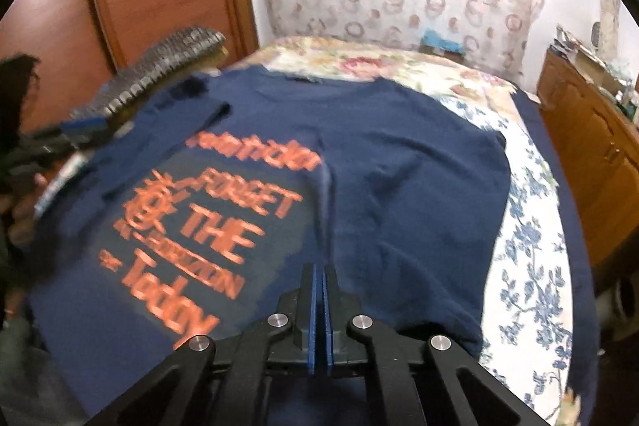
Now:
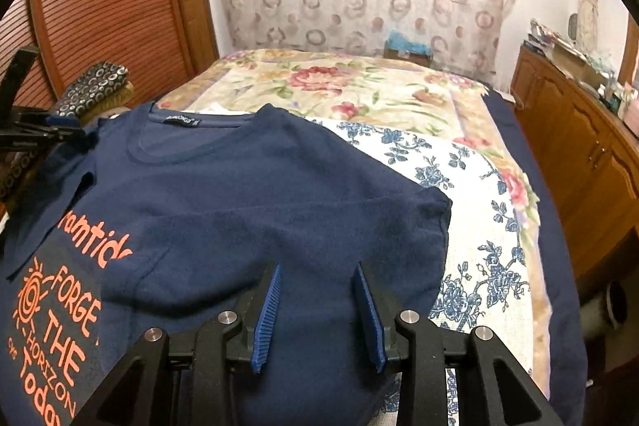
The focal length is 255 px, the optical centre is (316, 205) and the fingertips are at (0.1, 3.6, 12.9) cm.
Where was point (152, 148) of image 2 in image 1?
[282, 93]
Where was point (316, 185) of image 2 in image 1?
[427, 123]
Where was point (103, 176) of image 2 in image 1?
[237, 108]
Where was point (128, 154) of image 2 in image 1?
[259, 95]
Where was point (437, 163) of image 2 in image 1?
[491, 125]
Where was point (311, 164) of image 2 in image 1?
[421, 112]
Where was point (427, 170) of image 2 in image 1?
[487, 127]
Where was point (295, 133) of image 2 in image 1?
[404, 95]
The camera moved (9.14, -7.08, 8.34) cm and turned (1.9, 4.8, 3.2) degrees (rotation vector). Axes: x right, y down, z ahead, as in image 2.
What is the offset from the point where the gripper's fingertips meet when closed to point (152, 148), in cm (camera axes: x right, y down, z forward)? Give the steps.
In image 1: (282, 93)
Lens distortion: too large to triangulate
Estimated depth ≈ 21.5 cm
Right of the camera ≈ -16.6 cm
Down from the camera ≈ -5.8 cm
From the fingertips = (right, down, depth) - fingertips = (-16.6, -5.8, 21.5) - (0.1, 3.6, 12.9) = (-16.7, -9.4, 8.6) cm
Between the fingers? no
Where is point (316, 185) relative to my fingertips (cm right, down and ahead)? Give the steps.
In image 1: (427, 123)
Lens distortion: too large to triangulate
Estimated depth ≈ 16.9 cm
Right of the camera = (x - centre x) * depth / focal length = (316 - 316) * 16.9 / 255 = 0.0 cm
Down from the camera = (y - centre y) * depth / focal length = (185 - 205) * 16.9 / 255 = -1.3 cm
From the fingertips = (right, down, depth) - fingertips = (0.0, -1.3, 16.9) - (0.1, 3.6, 12.9) = (-0.1, -4.9, 4.0) cm
Between the fingers? no
